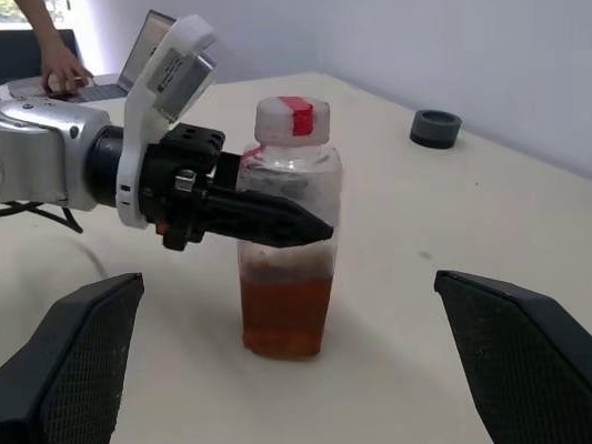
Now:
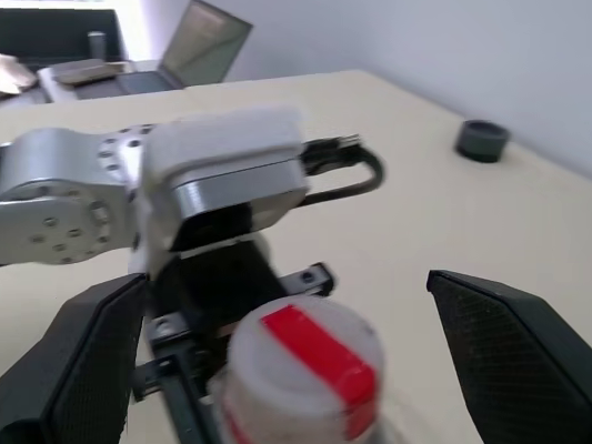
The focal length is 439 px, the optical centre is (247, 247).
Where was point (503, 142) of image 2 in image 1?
[456, 129]
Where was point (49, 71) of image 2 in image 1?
[5, 88]
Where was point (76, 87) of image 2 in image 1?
hidden
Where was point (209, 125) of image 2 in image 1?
moved
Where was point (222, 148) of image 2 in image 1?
moved
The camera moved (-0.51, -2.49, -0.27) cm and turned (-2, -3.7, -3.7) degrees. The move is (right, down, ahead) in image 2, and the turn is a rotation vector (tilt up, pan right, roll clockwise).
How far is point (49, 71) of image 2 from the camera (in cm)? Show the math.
Match in image 1: (5, 88)
Lens distortion: small
With the camera's turn undone = (5, 88) rotated by (2, 3.7, 3.7) degrees = (49, 62)
Parallax in y = 62 - 71 = -9 px, too small to triangulate
Depth ≈ 116.2 cm
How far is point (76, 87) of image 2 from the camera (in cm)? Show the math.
Match in image 1: hidden, so can't triangulate
Depth ≈ 111.4 cm
